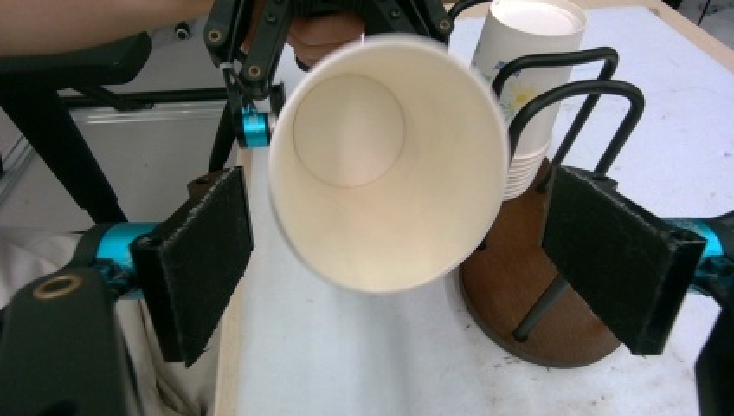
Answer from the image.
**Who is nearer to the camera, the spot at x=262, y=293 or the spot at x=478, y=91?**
The spot at x=478, y=91

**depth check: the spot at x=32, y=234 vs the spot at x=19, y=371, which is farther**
The spot at x=32, y=234

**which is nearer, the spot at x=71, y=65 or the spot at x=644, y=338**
The spot at x=644, y=338

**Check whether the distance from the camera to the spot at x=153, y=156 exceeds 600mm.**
Yes

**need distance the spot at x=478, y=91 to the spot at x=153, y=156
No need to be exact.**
1495mm

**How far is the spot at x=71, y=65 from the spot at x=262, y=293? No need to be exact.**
330mm

